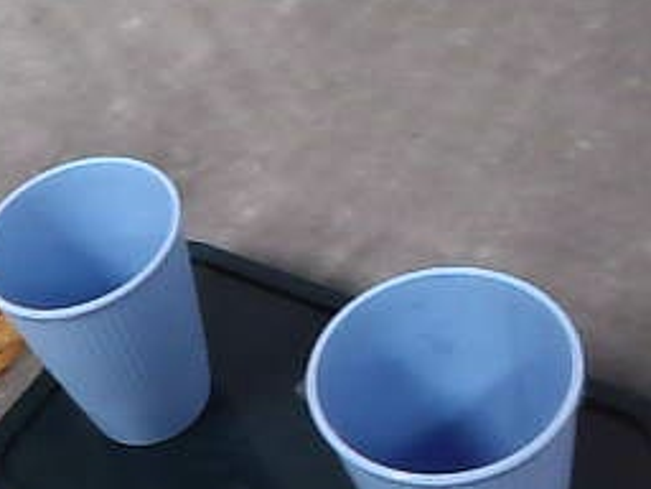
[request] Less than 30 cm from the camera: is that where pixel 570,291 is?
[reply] no
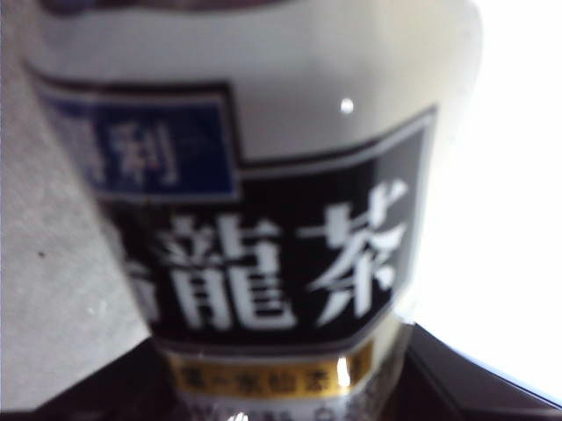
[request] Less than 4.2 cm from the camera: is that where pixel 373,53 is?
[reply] no
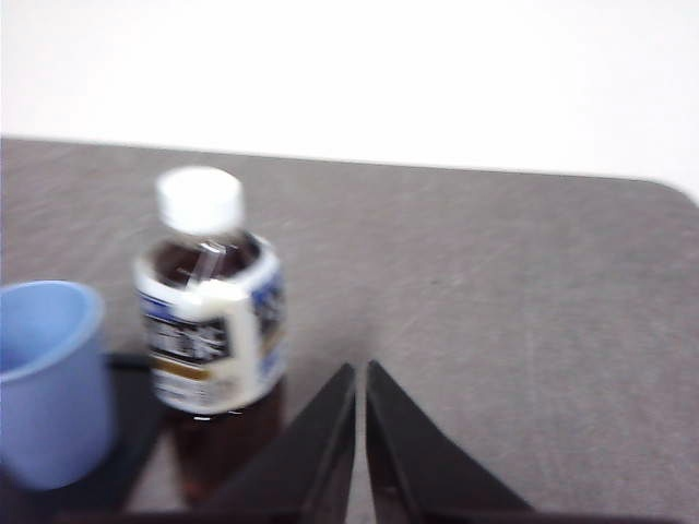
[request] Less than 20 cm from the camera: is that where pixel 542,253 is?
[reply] no
